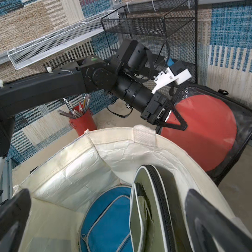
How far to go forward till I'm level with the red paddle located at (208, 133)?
about 230 mm
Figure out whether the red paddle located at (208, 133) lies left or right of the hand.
right
